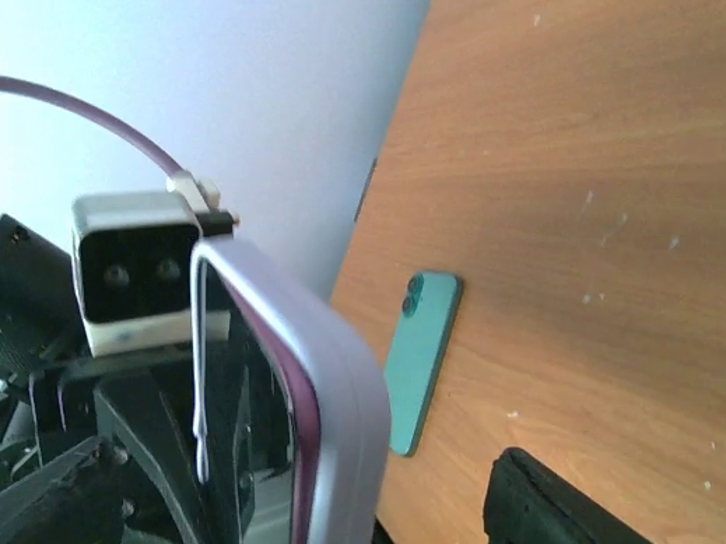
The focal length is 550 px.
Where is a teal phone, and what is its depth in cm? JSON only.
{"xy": [418, 346], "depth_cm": 43.9}
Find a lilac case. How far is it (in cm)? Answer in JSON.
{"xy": [332, 374], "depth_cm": 7.7}
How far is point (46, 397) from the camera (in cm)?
20.1
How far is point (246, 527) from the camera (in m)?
0.145
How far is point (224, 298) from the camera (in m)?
0.125
